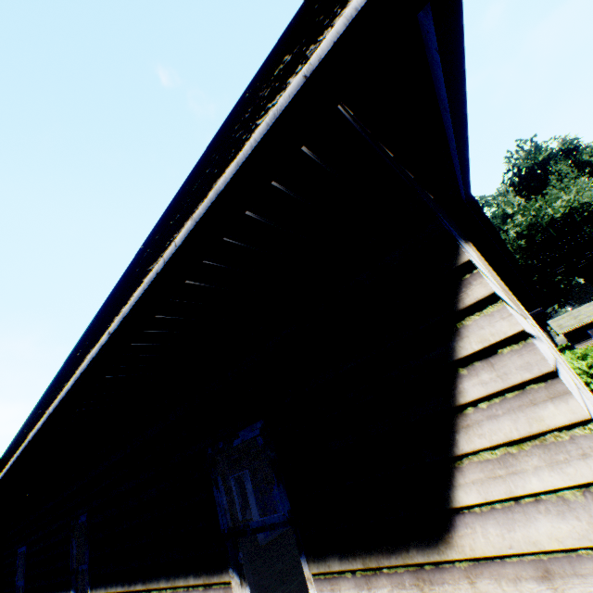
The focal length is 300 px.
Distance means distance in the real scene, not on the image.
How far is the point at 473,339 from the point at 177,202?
5.90 feet

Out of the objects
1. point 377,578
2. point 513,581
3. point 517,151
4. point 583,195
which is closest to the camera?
point 513,581

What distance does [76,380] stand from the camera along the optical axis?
8.39 feet

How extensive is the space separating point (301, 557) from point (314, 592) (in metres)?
0.22

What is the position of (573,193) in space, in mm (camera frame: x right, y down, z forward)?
(44367, -16573, 47562)

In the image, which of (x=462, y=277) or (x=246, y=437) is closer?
(x=462, y=277)

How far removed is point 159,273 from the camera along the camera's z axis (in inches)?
69.2

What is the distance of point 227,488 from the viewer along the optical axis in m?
3.11

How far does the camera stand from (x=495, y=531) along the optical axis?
1.55 m

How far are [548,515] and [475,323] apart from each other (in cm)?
96

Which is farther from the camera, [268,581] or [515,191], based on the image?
[515,191]

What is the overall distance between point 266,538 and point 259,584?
3.69m

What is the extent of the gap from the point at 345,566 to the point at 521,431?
5.01ft

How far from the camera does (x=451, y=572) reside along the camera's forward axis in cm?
165

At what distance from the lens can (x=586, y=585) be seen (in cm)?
132

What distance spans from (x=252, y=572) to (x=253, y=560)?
113 centimetres

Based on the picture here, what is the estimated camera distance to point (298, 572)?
646 centimetres

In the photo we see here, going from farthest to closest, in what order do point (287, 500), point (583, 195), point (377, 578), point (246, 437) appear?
point (583, 195)
point (246, 437)
point (287, 500)
point (377, 578)

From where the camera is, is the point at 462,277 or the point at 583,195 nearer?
the point at 462,277

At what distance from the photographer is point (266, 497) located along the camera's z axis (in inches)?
424

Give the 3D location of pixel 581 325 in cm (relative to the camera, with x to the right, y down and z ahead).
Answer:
(3730, 382, 3881)

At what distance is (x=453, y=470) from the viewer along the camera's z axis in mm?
1704

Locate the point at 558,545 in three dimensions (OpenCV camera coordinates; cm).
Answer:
(123, 117, 139)
